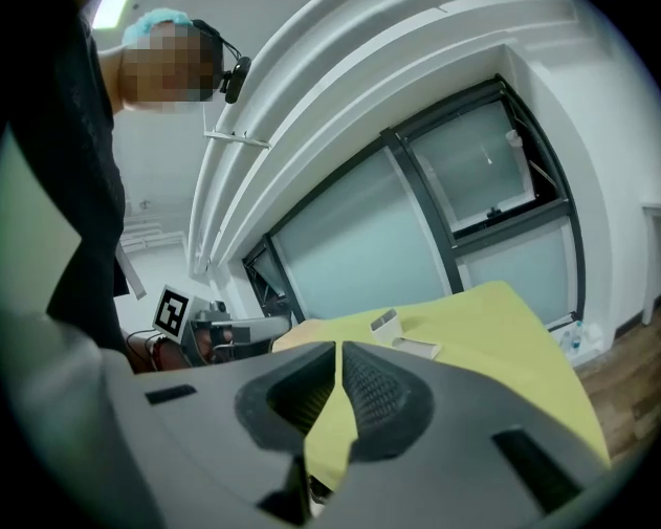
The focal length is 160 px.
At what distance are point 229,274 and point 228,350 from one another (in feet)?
8.127

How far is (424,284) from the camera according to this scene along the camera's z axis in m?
1.023

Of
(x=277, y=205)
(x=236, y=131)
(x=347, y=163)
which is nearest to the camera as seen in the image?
(x=236, y=131)

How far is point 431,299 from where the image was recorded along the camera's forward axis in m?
1.016

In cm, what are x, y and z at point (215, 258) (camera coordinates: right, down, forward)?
(-192.8, -9.8, 232.6)

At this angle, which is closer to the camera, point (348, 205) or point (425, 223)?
point (425, 223)

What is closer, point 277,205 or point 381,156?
point 381,156

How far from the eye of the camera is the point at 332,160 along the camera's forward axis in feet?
3.260

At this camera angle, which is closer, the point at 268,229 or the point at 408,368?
the point at 408,368

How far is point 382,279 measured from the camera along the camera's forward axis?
120.8 cm

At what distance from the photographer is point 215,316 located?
0.199 metres

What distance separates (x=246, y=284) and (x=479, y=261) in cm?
275.4

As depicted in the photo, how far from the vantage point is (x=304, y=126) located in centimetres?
80.3

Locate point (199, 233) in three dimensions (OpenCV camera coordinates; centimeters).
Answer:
(-144.9, -33.9, 145.4)

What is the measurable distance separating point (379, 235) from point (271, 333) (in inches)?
42.84

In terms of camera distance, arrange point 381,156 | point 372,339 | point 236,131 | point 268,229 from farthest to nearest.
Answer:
point 268,229
point 381,156
point 236,131
point 372,339

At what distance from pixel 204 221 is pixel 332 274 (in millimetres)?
1497

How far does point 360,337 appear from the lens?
2.185 ft

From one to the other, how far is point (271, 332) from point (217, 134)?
1.029 m

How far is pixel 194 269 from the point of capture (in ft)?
7.403

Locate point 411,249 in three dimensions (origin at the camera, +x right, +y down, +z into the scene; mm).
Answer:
(565, -102, 1026)

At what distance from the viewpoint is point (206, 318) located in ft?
0.577

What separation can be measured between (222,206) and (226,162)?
1.520ft
